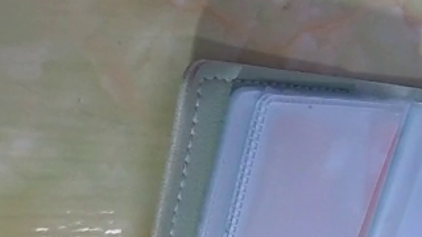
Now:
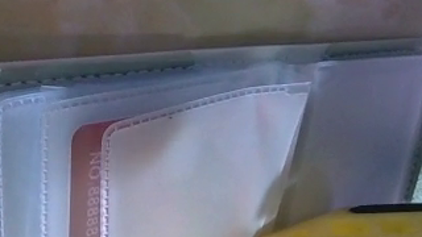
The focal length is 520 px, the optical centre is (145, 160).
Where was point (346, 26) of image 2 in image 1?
out of view
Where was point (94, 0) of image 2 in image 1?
[311, 46]
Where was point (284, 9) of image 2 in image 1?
out of view
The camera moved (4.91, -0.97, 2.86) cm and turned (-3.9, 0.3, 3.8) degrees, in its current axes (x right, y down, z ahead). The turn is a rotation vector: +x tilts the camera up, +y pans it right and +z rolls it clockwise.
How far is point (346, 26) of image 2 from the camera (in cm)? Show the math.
Match in image 1: out of view, so can't triangulate
Depth ≈ 14.2 cm
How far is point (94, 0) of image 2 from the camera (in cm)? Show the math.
Match in image 1: (311, 46)
Lens distortion: small
Corrected for the turn = (311, 46) rotated by (3.9, -0.3, -3.8) degrees = (302, -2)
Parallax in x = 302 - 94 = 208 px
Pixels from centre = 302 - 145 = 157 px
Depth = (focal length × move right - pixels from centre × move ahead) / parallax = (520 × 4.91 - 157 × 2.86) / 208 = (2553.2 - 449.02) / 208 = 2104.18 / 208 = 10.1 cm
